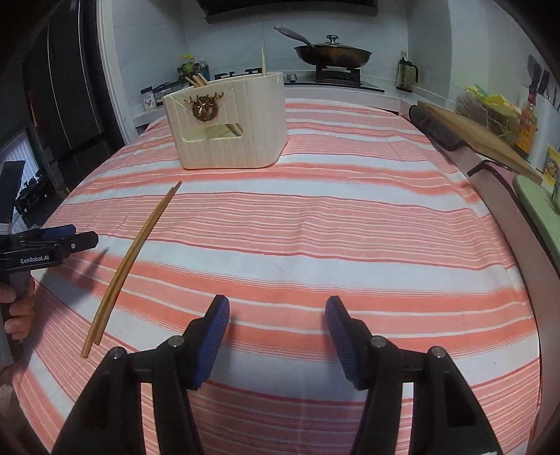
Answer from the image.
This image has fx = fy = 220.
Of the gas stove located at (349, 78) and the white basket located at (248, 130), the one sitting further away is the gas stove.
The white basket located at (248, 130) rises 11.7 cm from the tabletop.
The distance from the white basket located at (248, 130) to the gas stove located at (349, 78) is 72.4 cm.
